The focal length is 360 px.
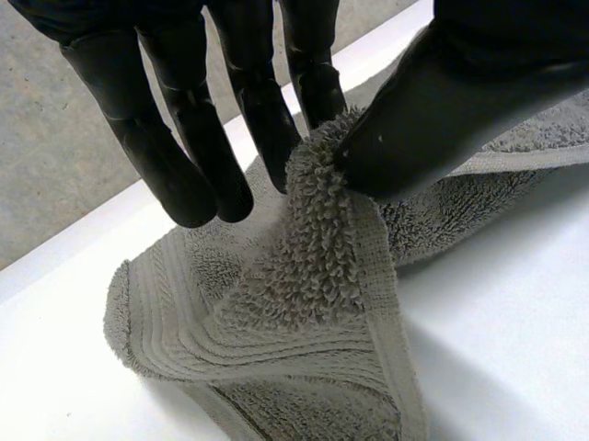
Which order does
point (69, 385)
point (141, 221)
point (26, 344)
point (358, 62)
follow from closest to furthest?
point (69, 385)
point (26, 344)
point (141, 221)
point (358, 62)

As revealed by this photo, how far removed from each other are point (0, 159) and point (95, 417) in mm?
476

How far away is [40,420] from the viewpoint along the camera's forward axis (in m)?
0.25

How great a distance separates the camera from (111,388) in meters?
0.24

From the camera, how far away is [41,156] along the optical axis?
0.54m

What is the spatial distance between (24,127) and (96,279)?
30.5cm

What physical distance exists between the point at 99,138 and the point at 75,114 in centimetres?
4.7

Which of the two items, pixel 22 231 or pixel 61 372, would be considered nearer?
pixel 61 372

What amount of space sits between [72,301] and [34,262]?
0.719 feet

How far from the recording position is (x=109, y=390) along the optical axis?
9.38 inches

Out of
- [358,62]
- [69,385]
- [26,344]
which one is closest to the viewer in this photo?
[69,385]

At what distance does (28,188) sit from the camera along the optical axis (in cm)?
54.9

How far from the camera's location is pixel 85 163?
57.4 cm

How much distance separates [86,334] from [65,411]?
7.8cm

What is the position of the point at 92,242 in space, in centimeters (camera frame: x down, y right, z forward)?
(2.5, -27.2, 48.2)

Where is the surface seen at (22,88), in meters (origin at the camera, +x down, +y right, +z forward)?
(-0.192, -0.387, 0.509)

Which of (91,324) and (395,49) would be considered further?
(395,49)

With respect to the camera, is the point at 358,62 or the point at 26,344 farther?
the point at 358,62

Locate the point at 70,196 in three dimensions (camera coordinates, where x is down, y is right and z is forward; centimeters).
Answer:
(-4.4, -36.3, 57.8)

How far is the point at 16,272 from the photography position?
0.53 meters

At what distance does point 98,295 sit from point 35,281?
17.4 centimetres

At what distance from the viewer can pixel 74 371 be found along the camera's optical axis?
0.27 m

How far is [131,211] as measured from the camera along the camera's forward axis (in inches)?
19.98
